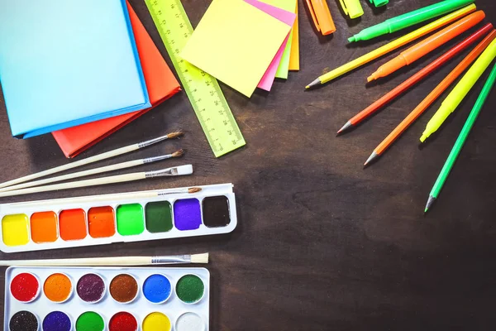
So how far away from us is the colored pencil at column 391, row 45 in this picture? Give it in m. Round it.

~0.64m.

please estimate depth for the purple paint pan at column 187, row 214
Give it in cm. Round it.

~65cm.

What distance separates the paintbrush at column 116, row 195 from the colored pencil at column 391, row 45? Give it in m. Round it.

~0.29m.

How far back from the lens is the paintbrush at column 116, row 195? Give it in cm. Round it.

~64cm.

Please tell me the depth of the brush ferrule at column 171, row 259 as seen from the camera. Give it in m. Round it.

~0.64m.

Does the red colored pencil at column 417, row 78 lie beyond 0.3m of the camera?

Yes.

